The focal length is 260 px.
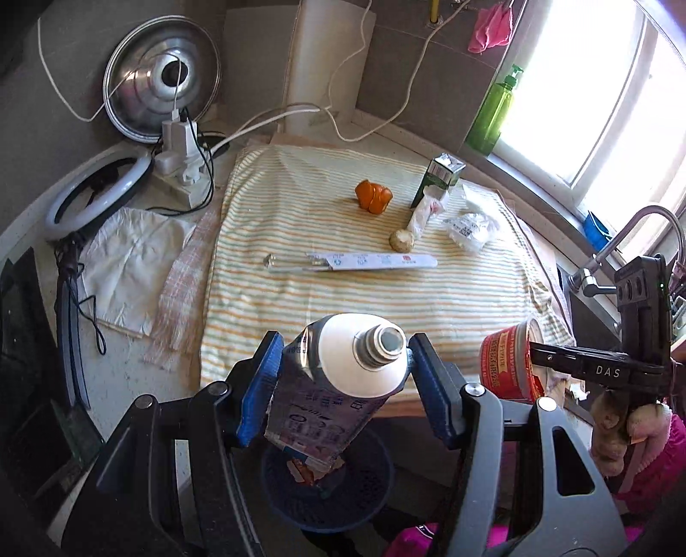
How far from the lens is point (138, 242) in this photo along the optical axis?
285 mm

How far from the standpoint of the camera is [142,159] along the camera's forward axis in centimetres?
30.8

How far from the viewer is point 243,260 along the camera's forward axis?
0.976 feet

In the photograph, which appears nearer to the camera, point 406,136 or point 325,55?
point 325,55

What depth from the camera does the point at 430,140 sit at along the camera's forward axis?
0.634m

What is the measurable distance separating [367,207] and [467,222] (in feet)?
0.556

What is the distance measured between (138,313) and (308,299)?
0.668 ft

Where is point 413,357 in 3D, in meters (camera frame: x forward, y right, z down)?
(0.106, 0.030, 0.036)

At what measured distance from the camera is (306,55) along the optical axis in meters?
0.388

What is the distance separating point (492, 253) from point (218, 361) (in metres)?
0.437

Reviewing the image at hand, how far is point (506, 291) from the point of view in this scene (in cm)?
35.4

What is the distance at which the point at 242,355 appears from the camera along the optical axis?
235mm

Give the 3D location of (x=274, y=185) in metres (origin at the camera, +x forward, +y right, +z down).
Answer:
(0.395, -0.110, -0.140)

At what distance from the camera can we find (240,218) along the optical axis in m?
0.340

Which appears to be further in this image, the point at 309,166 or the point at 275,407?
the point at 309,166

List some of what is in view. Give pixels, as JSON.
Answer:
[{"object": "grey tiled wall", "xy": [257, 52]}, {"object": "bright window", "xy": [592, 86]}]

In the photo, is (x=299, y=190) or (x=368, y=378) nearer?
(x=368, y=378)

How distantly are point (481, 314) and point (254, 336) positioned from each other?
282 mm
